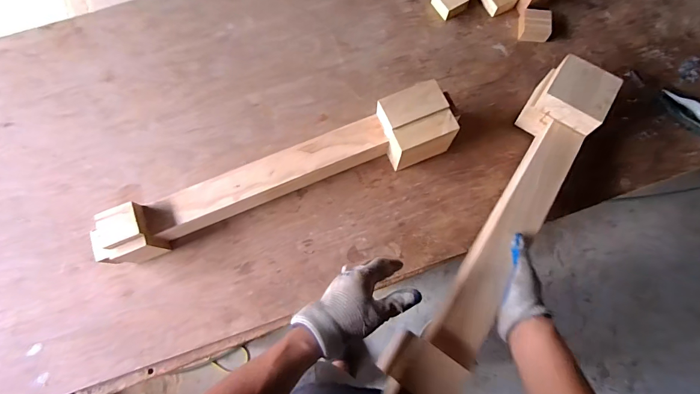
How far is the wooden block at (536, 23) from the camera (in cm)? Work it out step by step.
Edges: (518, 25), (552, 25)
True size ~ 7.8 cm
Apparent size = 552 - 518 = 34 px
Focal length ~ 350 px
Depth = focal length * true size / apparent size = 350 * 7.8 / 34 = 80.3 cm
